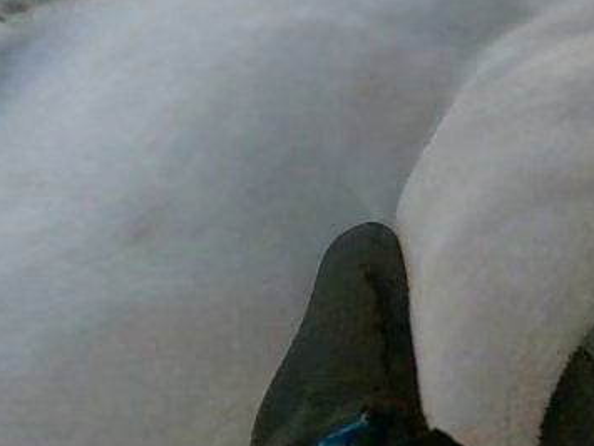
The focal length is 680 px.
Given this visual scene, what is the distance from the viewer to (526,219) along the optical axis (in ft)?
0.210

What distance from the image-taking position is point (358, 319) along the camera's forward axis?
66 mm

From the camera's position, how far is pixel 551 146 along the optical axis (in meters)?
0.070

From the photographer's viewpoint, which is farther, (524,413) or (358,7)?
(358,7)

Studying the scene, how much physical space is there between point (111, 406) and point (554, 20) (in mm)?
83

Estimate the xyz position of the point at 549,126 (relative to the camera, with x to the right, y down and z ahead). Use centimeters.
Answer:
(2.8, -1.1, 7.2)

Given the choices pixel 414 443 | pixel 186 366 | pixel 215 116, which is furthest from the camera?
pixel 215 116

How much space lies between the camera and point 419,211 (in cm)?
7.4

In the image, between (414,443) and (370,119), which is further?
(370,119)

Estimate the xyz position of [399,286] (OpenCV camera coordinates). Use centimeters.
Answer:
(1.0, 0.6, 6.8)

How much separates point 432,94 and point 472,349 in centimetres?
5.7

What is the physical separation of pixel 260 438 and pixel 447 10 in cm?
8.0

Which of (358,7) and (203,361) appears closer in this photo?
(203,361)

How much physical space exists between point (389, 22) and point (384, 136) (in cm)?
2.4

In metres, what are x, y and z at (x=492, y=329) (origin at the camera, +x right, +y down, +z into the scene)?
(0.018, 0.010, 0.061)

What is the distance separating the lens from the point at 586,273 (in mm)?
62

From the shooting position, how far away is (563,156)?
6.8cm

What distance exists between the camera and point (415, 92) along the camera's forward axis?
108 millimetres

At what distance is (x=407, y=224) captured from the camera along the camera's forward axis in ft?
0.245

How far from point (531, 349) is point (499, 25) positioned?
0.217 feet

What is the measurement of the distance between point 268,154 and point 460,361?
0.188ft

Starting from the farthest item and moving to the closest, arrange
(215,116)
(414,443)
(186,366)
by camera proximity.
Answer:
(215,116), (186,366), (414,443)

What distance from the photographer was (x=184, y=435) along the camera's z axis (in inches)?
3.35
